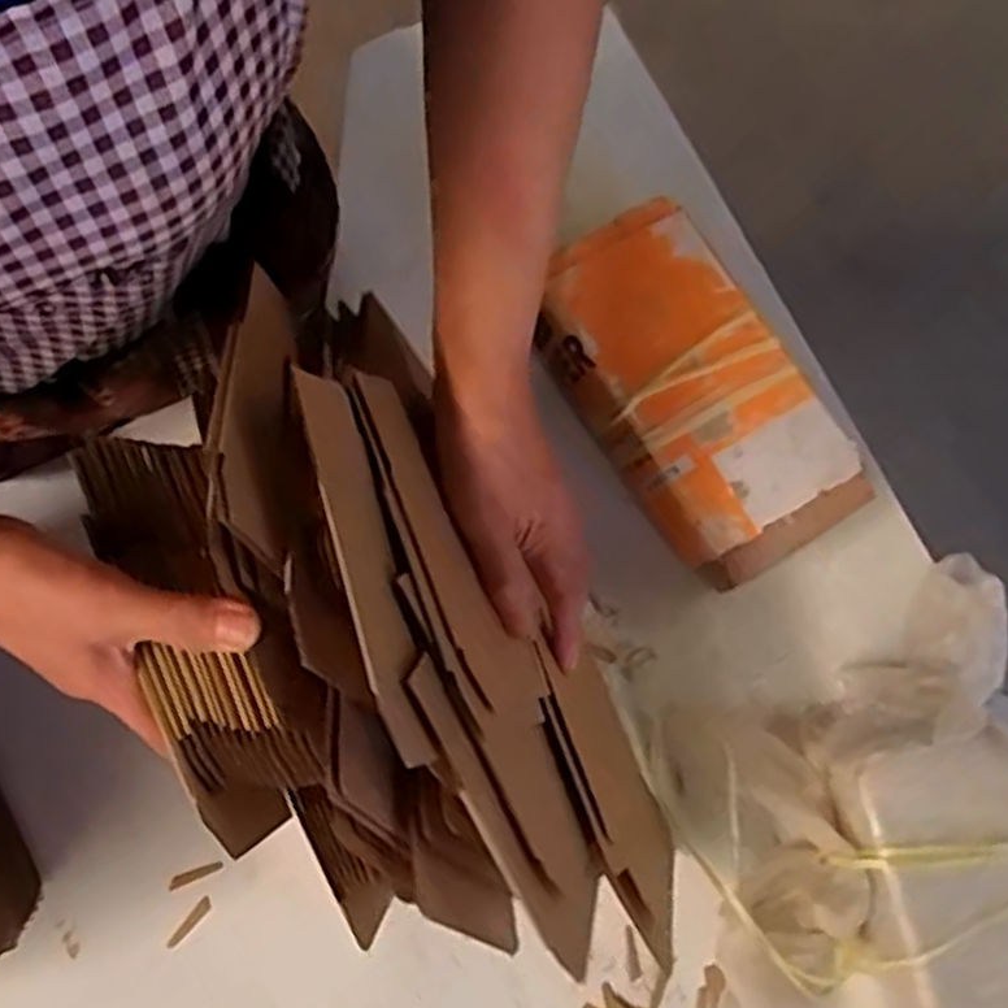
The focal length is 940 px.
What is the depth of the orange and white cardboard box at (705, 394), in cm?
61.7
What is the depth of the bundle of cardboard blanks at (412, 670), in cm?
43.6
